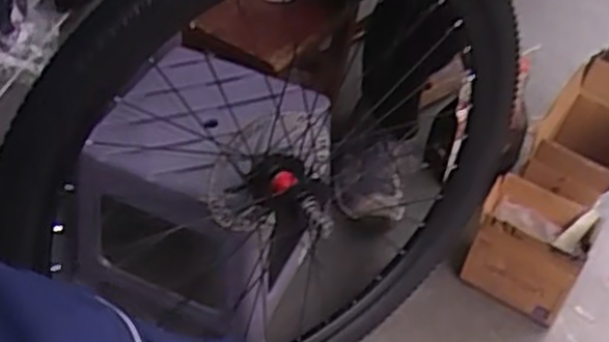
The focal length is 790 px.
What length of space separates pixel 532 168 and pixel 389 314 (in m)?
0.30

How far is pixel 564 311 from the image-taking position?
1129 mm

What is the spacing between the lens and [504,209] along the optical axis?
44.55 inches

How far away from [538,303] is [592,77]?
41.4 cm

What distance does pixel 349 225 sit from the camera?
1211mm

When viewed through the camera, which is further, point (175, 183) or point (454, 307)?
point (454, 307)

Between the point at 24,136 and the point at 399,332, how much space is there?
0.58m

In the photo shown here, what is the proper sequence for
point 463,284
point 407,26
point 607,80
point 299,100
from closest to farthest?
point 407,26, point 299,100, point 463,284, point 607,80

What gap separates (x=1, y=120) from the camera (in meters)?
0.98

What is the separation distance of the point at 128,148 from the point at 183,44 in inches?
8.18

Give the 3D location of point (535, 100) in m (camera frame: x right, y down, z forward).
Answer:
(0.369, -0.114, 1.272)

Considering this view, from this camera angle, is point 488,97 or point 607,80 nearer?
point 488,97

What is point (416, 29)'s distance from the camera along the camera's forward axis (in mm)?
824

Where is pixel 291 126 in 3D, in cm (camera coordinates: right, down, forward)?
(-1.5, -4.8, 84.8)

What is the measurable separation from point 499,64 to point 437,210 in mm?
231

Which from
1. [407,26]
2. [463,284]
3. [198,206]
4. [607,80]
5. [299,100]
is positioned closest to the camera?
[407,26]

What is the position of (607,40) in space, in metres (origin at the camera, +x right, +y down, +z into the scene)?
(0.503, -0.217, 1.322)

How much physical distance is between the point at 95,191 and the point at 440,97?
70.2 centimetres

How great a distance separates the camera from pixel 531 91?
126.2 cm

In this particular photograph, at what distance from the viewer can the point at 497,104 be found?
0.94 meters

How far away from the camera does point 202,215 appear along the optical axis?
0.90 metres

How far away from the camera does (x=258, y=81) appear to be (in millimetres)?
1075

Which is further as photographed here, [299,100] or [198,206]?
[299,100]
